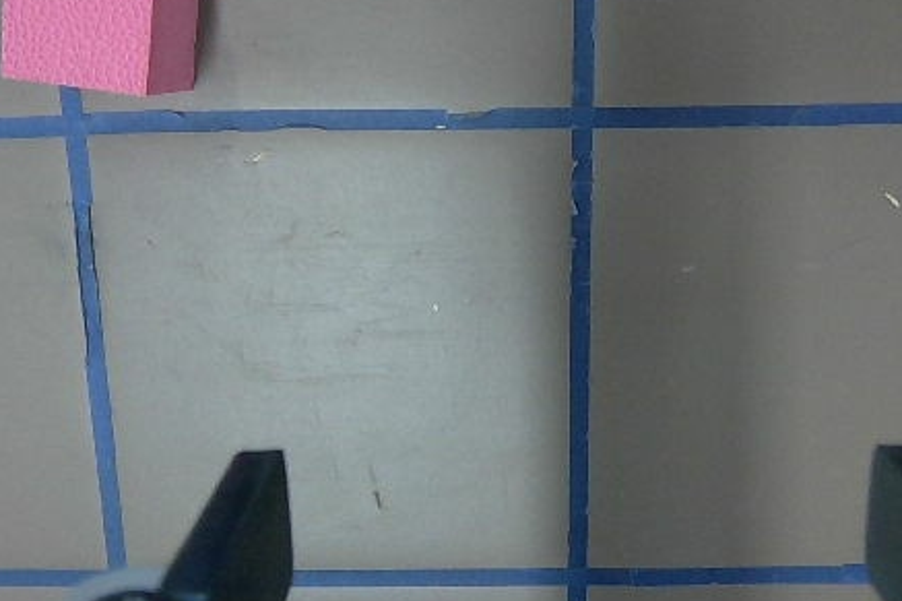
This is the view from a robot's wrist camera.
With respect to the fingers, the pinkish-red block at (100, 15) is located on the left.
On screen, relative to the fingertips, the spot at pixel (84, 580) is lower.
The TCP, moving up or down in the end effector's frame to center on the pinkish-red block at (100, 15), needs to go 7.5 cm up.
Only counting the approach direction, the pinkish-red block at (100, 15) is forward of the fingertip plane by 24.2 cm.
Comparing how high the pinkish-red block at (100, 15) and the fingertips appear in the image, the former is higher.
